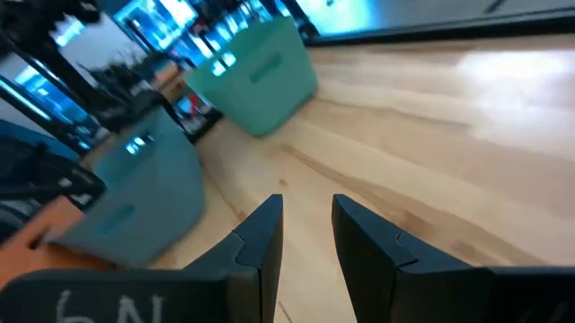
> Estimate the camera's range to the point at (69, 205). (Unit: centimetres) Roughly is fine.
about 50 cm
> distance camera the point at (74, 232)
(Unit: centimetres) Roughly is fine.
about 35 cm
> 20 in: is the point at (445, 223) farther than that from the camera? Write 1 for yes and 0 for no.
0
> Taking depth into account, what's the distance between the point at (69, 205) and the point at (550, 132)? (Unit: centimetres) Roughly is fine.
about 65 cm
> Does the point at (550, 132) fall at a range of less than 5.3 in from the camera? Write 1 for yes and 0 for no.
0
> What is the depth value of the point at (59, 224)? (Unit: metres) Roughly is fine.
about 0.50 m
